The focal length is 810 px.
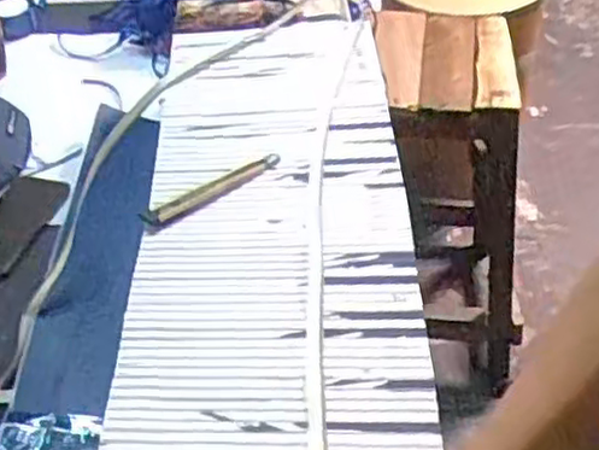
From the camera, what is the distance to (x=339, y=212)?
72.9cm

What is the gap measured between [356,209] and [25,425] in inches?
14.40

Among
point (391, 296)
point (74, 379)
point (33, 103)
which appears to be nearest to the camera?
point (391, 296)

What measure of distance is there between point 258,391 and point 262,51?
0.48 metres

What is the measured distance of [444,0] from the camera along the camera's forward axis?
202.1 centimetres

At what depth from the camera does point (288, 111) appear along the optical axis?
84.8 cm

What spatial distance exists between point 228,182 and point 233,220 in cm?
5.5

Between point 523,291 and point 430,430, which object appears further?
point 523,291

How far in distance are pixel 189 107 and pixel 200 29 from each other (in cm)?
19.5

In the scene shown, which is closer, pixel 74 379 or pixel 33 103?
pixel 74 379

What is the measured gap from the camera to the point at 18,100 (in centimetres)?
126.1

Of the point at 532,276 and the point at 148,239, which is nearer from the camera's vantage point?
the point at 148,239

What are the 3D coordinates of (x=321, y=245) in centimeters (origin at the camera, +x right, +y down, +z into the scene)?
(1.8, 1.7, 69.0)

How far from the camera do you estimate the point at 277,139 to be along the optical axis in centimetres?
81.0

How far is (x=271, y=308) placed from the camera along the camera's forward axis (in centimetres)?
63.9

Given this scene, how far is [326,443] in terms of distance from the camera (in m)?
0.54

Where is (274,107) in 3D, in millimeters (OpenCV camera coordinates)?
(-27, -121, 853)

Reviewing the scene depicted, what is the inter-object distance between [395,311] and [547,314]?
4.503ft

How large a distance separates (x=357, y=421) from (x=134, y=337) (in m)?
0.18

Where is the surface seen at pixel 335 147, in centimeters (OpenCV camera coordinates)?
(3.4, -7.5, 80.2)

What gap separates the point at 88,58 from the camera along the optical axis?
4.207 feet

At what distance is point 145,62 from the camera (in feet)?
4.14

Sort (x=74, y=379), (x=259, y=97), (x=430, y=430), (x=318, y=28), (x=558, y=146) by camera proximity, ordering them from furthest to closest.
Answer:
(x=558, y=146), (x=318, y=28), (x=259, y=97), (x=74, y=379), (x=430, y=430)
